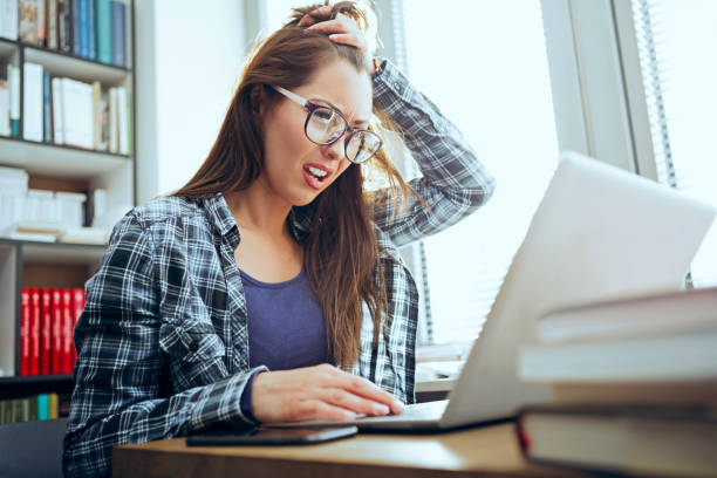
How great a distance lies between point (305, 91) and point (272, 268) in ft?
1.21

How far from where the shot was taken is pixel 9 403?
6.64 feet

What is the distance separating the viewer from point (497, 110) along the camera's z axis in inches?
74.6

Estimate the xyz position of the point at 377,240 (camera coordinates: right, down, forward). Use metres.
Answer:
(0.05, 0.00, 1.40)

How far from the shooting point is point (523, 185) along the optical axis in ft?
5.91

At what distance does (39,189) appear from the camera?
100 inches

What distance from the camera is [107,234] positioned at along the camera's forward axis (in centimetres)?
234

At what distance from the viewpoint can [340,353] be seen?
1.14 meters

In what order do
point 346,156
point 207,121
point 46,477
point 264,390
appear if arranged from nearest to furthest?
point 264,390, point 46,477, point 346,156, point 207,121

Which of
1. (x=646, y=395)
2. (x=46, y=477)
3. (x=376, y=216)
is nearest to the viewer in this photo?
(x=646, y=395)

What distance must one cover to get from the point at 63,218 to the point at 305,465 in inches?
93.9

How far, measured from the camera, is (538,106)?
69.4 inches

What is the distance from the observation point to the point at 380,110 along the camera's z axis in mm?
1460

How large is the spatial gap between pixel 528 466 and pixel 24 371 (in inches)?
86.0

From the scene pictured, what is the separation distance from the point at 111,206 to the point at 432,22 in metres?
1.53

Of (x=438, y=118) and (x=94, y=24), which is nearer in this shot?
(x=438, y=118)

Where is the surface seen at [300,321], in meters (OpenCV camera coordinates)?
(-0.11, 0.16, 1.16)

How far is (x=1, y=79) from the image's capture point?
7.53 ft

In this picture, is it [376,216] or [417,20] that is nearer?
[376,216]

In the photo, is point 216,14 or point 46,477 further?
point 216,14

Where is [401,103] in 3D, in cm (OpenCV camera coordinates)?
(10, -33, 144)

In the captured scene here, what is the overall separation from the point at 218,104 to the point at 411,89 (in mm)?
1497

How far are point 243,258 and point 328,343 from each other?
24 cm
